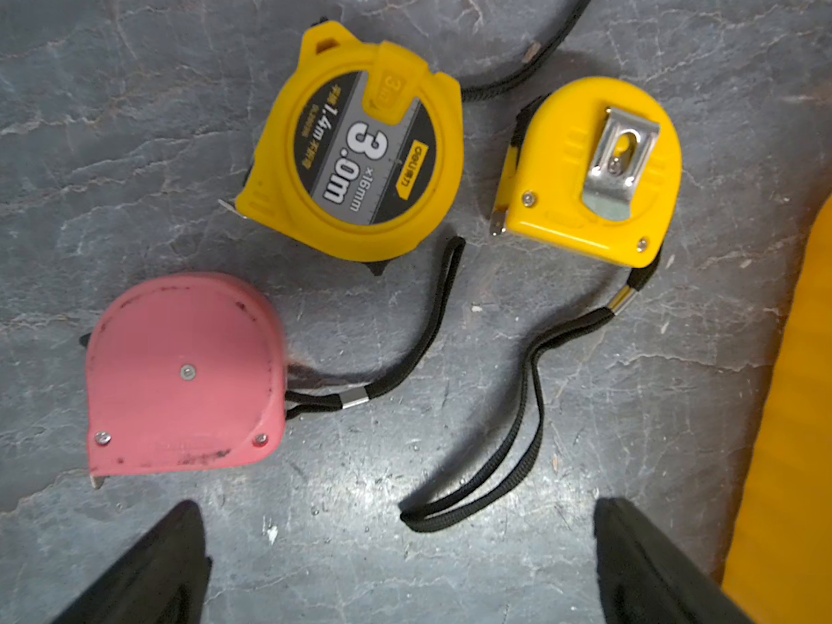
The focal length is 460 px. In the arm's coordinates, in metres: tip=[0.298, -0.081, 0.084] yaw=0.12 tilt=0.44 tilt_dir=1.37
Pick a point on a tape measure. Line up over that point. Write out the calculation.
Tape measure: pixel (354, 178)
Where the gripper would land: (366, 407)
Error right in the image ≈ -0.005 m
Error up in the image ≈ 0.073 m
Image right, in the arm's axes = (cos(yaw), sin(yaw)) = (cos(0.12), sin(0.12)) = (0.993, 0.120)
Image up, in the arm's axes = (-sin(yaw), cos(yaw)) = (-0.120, 0.993)
Move = error right · image right + error up · image up = -0.005 · (0.993, 0.120) + 0.073 · (-0.120, 0.993) = (-0.014, 0.072) m
New position = tip + move = (0.298, -0.081) + (-0.014, 0.072) = (0.284, -0.009) m
Distance to move = √((-0.014)² + 0.072²) = 0.073 m
Lined up to begin with (within 0.02 m)? 0.073 ≥ 0.02, so no
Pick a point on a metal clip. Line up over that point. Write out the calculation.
Metal clip: pixel (614, 173)
Where the gripper would land: (366, 407)
Error right in the image ≈ 0.079 m
Error up in the image ≈ 0.077 m
Image right, in the arm's axes = (cos(yaw), sin(yaw)) = (cos(0.12), sin(0.12)) = (0.993, 0.120)
Image up, in the arm's axes = (-sin(yaw), cos(yaw)) = (-0.120, 0.993)
Move = error right · image right + error up · image up = 0.079 · (0.993, 0.120) + 0.077 · (-0.120, 0.993) = (0.069, 0.086) m
New position = tip + move = (0.298, -0.081) + (0.069, 0.086) = (0.367, 0.005) m
Distance to move = √(0.069² + 0.086²) = 0.110 m
Lined up to begin with (within 0.02 m)? 0.110 ≥ 0.02, so no
